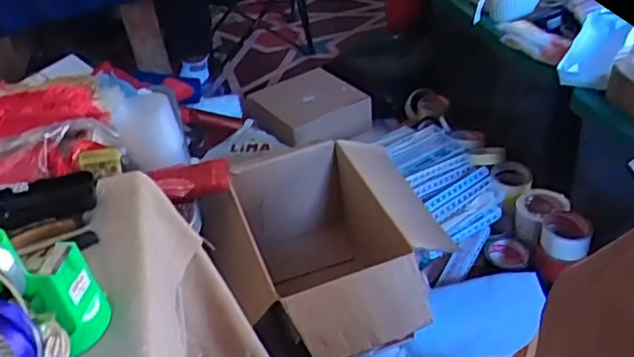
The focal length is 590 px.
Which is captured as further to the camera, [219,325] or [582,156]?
[582,156]

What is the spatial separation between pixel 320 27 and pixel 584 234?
1322 mm

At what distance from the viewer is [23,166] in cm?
93.2

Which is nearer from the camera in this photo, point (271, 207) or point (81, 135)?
point (81, 135)

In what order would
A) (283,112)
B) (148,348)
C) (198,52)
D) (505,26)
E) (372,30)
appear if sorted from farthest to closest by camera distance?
(198,52)
(372,30)
(283,112)
(505,26)
(148,348)

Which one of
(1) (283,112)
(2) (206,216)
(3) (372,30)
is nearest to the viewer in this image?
(2) (206,216)

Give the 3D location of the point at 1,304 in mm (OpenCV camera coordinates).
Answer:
(-197, 79, 373)

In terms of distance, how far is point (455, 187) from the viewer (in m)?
1.25

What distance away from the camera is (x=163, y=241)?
2.004ft

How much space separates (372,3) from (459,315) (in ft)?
4.47

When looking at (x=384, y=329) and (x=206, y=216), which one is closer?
(x=384, y=329)

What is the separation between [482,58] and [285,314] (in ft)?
3.12

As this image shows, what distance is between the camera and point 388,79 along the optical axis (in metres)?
1.63

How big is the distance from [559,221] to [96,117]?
2.866ft

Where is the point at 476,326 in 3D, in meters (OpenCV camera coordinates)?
(0.289, 0.267, 1.078)

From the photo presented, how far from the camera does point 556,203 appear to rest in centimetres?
120.5

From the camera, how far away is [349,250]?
3.803 ft

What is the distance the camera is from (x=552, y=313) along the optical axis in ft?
1.11

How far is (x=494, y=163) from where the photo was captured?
130.4 centimetres

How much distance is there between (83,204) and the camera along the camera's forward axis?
0.59 meters

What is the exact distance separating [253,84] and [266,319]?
4.183 ft

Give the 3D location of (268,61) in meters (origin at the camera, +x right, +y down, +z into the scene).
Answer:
(-0.172, -0.417, 2.120)

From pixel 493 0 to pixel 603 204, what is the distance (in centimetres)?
44.9
